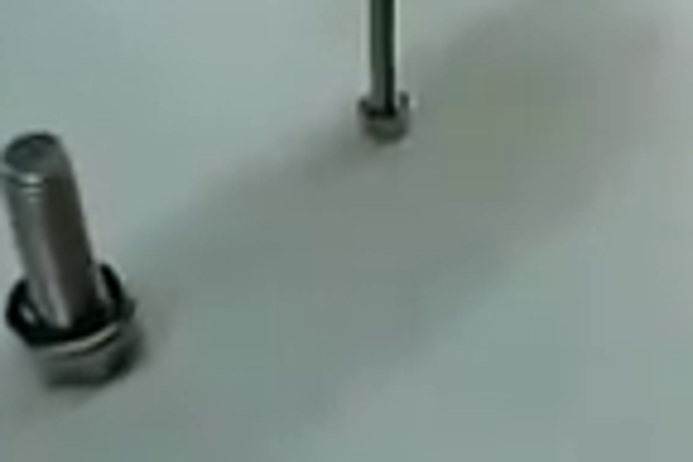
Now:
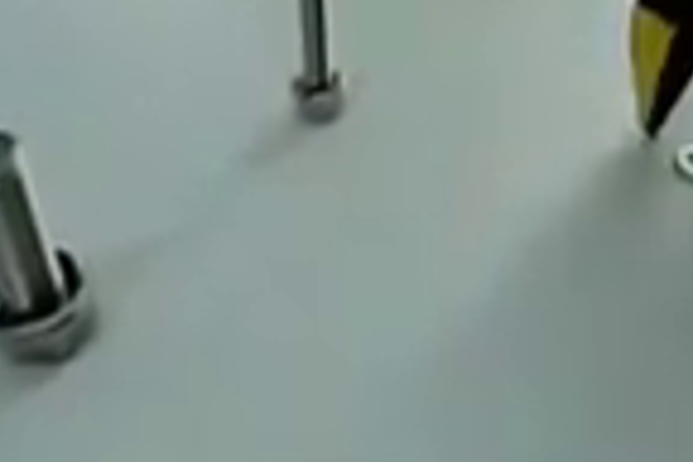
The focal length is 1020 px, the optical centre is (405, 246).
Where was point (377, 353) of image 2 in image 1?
[445, 393]
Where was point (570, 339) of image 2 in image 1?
[651, 386]
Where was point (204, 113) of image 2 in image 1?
[263, 127]
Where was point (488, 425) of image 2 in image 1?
out of view
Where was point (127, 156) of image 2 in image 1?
[180, 169]
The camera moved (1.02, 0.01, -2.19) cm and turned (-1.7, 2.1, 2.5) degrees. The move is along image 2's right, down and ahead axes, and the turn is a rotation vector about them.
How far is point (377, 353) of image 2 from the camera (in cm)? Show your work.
In image 1: (445, 393)
Lens distortion: small
Corrected for the turn = (445, 393) rotated by (1.7, -2.1, -2.5) degrees = (413, 361)
Disparity in x = 413 - 377 = 36 px
Pixels from centre = 413 - 405 = 8 px
Depth = (focal length * move right - pixels from centre * move ahead) / disparity = (1020 * 1.02 - 8 * (-2.19)) / 36 = (1040.4 - (-17.52)) / 36 = 1057.92 / 36 = 29.4 cm
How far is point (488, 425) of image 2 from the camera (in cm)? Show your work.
In image 1: out of view, so can't triangulate
Depth by eye: about 26.9 cm
